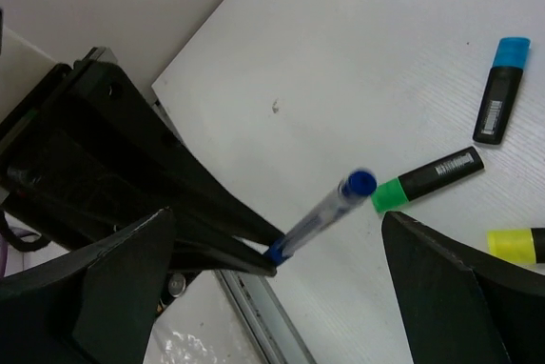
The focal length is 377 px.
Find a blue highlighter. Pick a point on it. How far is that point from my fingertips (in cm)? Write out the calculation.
Where the fingertips would meet: pixel (276, 219), depth ≈ 14.9 cm
Blue highlighter: pixel (500, 92), depth ≈ 33.9 cm
Forward = object depth - fingertip depth = 33.9 - 14.9 = 19.0 cm
Right of the fingertips ≈ 20.5 cm
Down from the fingertips ≈ -8.7 cm
Total distance = √(forward² + right² + down²) = √(19.0² + 20.5² + (-8.7)²) = 29.3 cm
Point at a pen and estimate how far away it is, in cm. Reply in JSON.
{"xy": [323, 210], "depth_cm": 12.9}
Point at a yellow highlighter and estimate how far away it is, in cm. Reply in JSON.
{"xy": [537, 244], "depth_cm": 28.3}
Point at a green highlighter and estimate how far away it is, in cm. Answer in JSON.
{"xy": [430, 180], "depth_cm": 34.6}
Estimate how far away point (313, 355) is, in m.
0.362
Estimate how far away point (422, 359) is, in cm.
10.8
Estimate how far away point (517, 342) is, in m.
0.065
